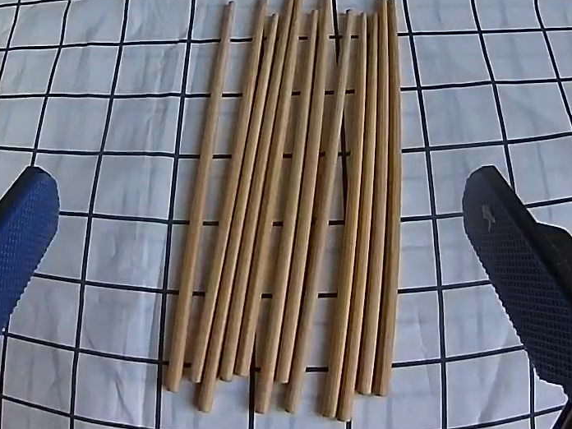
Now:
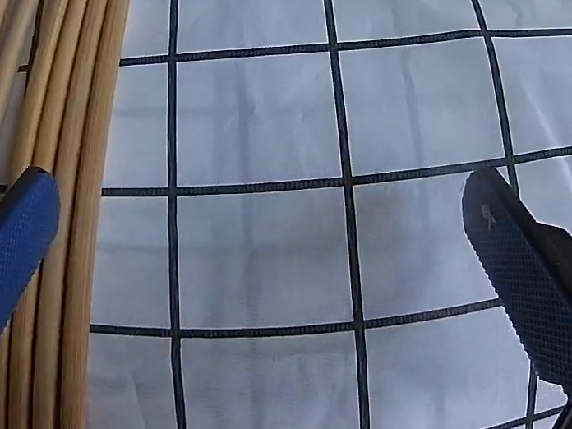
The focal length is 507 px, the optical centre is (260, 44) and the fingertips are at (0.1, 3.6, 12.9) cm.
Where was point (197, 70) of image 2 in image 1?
[441, 155]
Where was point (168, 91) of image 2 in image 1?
[426, 167]
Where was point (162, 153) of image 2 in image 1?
[427, 201]
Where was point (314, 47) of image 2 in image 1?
[496, 142]
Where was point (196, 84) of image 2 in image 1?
[441, 162]
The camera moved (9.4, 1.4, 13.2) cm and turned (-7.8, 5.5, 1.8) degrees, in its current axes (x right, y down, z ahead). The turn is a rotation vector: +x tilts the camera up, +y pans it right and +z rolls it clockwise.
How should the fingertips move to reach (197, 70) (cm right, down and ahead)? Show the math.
In image 1: (441, 155)
Lens distortion: too large to triangulate
Depth by eye ≈ 14.6 cm
Right of the camera = (x − centre x) × depth / focal length = (197 − 260) × 14.6 / 507 = -1.8 cm
Down from the camera = (y − centre y) × depth / focal length = (70 − 44) × 14.6 / 507 = 0.7 cm
Offset = (right, down, depth) − fingertips = (-1.8, 0.7, 14.6) − (0.1, 3.6, 12.9) = (-1.9, -2.9, 1.7) cm
Between the fingers? no
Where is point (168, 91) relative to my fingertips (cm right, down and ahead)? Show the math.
In image 1: (426, 167)
Lens distortion: too large to triangulate
Depth by eye ≈ 14.4 cm
Right of the camera = (x − centre x) × depth / focal length = (168 − 260) × 14.4 / 507 = -2.6 cm
Down from the camera = (y − centre y) × depth / focal length = (91 − 44) × 14.4 / 507 = 1.3 cm
Offset = (right, down, depth) − fingertips = (-2.6, 1.3, 14.4) − (0.1, 3.6, 12.9) = (-2.7, -2.3, 1.5) cm
Between the fingers? no
